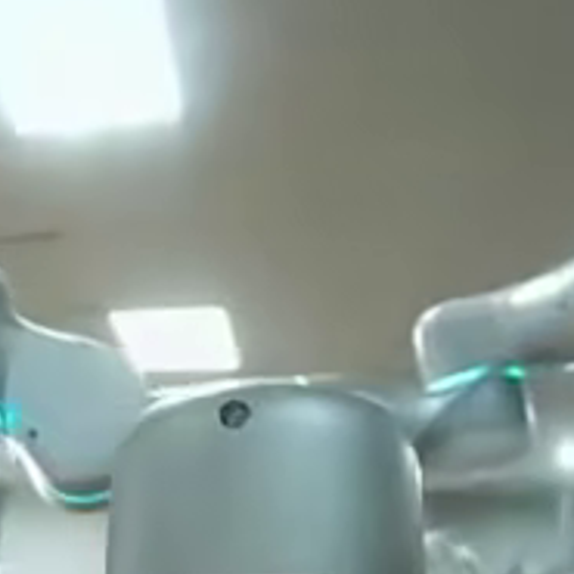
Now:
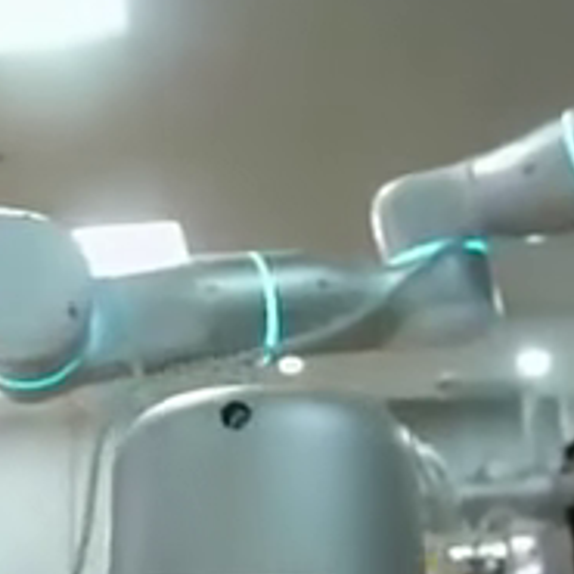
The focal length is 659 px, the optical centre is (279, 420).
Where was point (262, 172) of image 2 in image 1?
[309, 263]
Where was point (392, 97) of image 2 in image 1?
[438, 192]
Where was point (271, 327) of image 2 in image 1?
hidden
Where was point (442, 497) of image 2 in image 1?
out of view
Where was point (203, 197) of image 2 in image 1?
[250, 285]
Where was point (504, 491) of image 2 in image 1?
out of view
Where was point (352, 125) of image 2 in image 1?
[398, 219]
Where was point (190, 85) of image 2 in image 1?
[241, 175]
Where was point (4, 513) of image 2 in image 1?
out of view
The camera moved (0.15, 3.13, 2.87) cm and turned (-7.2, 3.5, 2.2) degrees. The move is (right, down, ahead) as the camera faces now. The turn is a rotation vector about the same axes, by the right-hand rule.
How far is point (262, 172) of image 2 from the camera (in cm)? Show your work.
Same point in image 1: (309, 263)
Lens distortion: too large to triangulate
Estimated depth ≈ 270.7 cm
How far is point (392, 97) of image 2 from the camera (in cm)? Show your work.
Same point in image 1: (438, 192)
Lens distortion: too large to triangulate
Estimated depth ≈ 226.2 cm
